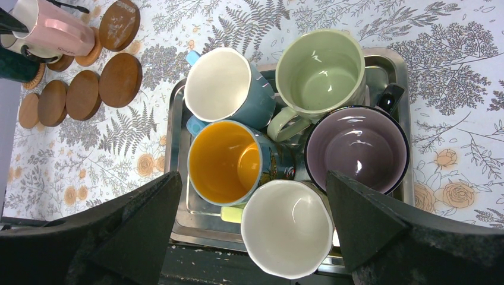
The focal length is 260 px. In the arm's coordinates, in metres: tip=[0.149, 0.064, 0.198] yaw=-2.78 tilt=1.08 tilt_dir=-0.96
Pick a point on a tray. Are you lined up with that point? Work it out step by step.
Tray: at (200, 228)
Spot straight below the gripper: (292, 179)
Offset right in the image ≈ -0.179 m
Offset up in the image ≈ -0.070 m
Image right, in the arm's axes = (cos(yaw), sin(yaw)) = (cos(-2.78), sin(-2.78)) = (-0.935, -0.354)
Image up, in the arm's axes = (-sin(yaw), cos(yaw)) = (0.354, -0.935)
Move = offset right × image right + offset up × image up = -0.179 × (-0.935, -0.354) + (-0.070) × (0.354, -0.935) = (0.143, 0.129) m
Goal = tip + move = (0.149, 0.064) + (0.143, 0.129) = (0.292, 0.193) m
Distance to move = √(0.143² + 0.129²) = 0.193 m
Lined up (within 0.02 m)? 0.193 ≥ 0.02, so no
